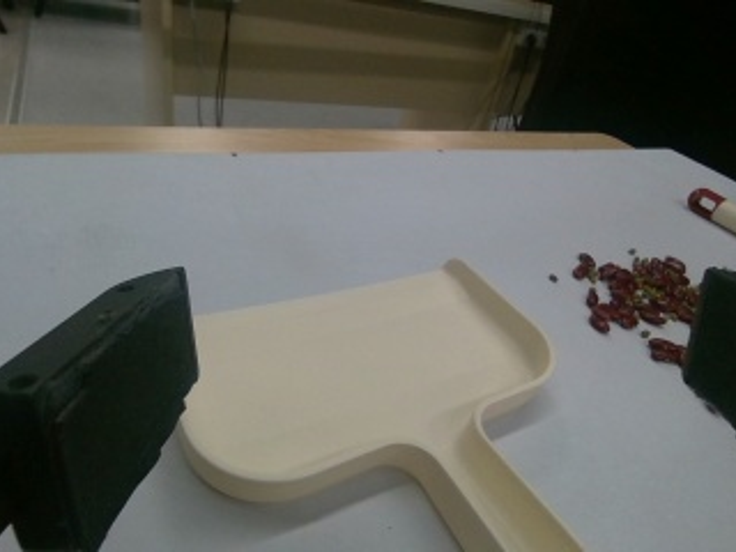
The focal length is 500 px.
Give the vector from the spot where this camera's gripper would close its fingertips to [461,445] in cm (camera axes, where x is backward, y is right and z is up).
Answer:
(-8.7, 2.3, -6.5)

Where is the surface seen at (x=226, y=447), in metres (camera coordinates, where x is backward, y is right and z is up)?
(-0.179, -0.050, -0.061)

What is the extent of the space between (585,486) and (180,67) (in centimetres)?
151.8

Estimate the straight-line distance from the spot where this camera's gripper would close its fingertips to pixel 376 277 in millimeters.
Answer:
182

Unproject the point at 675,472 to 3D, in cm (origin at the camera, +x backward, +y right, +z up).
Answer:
(-21.5, 13.6, -8.7)

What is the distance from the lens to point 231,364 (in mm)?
215

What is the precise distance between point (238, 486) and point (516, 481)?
0.311ft

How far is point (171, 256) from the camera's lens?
27.2cm

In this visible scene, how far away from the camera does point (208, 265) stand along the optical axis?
272 mm

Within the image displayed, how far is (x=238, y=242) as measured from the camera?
0.967ft

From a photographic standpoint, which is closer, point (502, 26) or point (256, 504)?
point (256, 504)

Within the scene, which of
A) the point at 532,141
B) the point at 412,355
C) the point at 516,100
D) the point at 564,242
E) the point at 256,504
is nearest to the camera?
the point at 256,504

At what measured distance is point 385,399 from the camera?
0.707 ft

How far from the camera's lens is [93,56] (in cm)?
263.1

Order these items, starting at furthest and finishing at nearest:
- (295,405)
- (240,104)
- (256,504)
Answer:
(240,104)
(295,405)
(256,504)

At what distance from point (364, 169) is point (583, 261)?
188mm

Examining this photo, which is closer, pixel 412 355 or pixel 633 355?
pixel 412 355

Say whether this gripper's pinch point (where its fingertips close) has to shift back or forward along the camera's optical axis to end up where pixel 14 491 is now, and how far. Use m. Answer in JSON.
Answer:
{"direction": "back", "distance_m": 0.053}

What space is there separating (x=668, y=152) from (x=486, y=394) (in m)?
0.612

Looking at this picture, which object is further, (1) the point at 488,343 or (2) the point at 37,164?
(2) the point at 37,164

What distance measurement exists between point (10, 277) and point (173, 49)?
53.36 inches

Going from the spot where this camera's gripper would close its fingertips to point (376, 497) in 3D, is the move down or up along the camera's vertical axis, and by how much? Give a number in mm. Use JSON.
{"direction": "down", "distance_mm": 78}

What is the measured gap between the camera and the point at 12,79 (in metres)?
2.190

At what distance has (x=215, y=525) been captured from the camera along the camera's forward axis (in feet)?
0.531

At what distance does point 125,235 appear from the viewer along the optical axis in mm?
279

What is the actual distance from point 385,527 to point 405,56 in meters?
1.672

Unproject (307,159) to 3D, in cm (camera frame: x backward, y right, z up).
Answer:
(-41.0, -4.9, 9.5)
